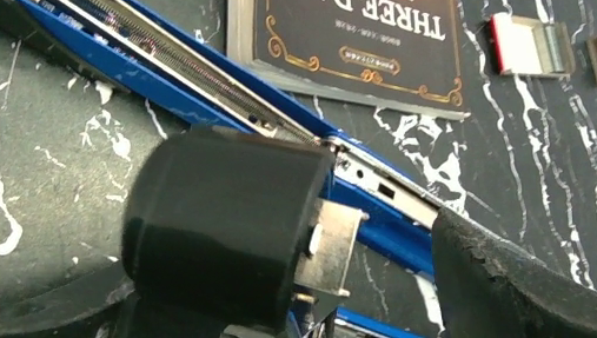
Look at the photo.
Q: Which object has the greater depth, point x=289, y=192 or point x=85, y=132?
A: point x=85, y=132
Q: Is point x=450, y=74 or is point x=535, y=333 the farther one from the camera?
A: point x=450, y=74
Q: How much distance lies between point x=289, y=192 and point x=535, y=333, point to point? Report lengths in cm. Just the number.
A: 4.4
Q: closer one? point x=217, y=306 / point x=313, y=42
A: point x=217, y=306
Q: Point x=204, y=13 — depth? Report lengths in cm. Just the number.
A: 22.2
